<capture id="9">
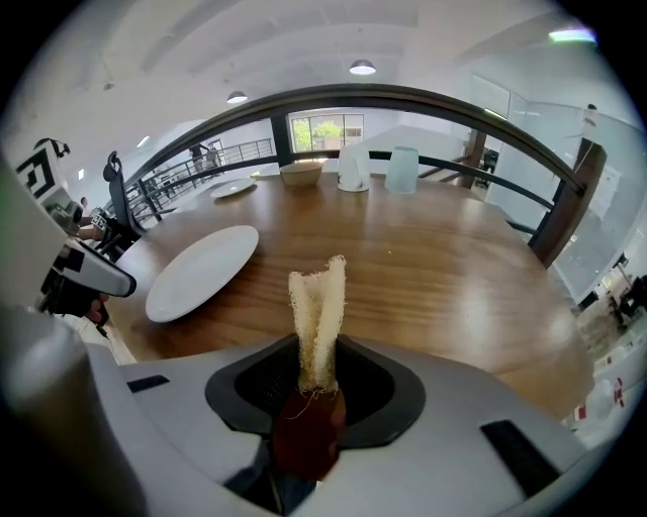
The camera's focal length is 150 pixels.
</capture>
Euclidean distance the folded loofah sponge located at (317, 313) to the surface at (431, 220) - 9.9 inches
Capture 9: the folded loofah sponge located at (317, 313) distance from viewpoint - 4.0 inches
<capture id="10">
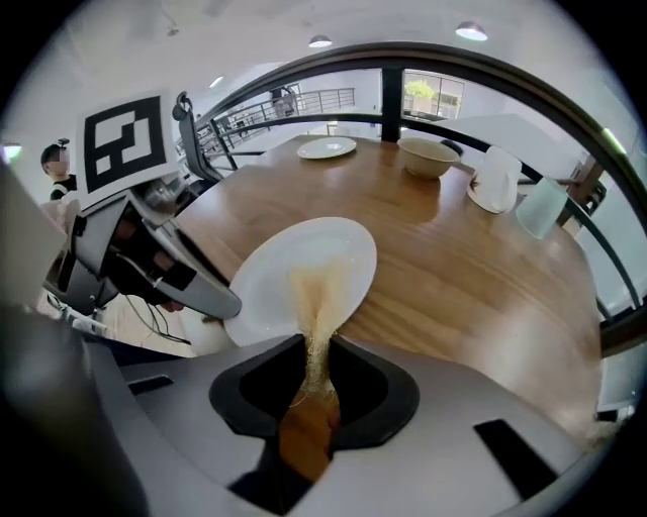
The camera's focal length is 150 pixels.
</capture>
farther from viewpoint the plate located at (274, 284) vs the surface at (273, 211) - the surface at (273, 211)
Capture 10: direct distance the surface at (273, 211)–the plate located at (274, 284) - 5.3 inches
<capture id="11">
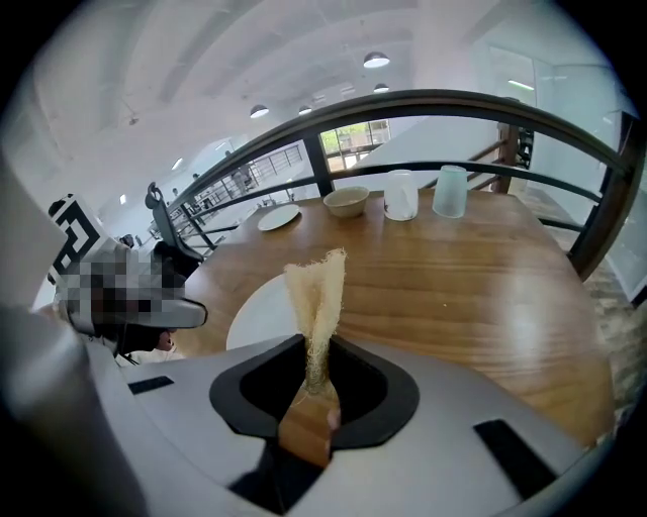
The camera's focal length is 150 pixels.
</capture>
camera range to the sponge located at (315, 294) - 4.3 inches
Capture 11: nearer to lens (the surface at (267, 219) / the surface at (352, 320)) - the surface at (352, 320)
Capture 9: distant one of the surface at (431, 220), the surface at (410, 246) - the surface at (431, 220)
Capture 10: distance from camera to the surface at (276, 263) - 6.7 inches
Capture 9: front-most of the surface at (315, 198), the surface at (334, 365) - the surface at (334, 365)
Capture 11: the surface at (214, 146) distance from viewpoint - 116.1 inches
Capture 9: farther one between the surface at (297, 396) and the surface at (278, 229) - the surface at (278, 229)
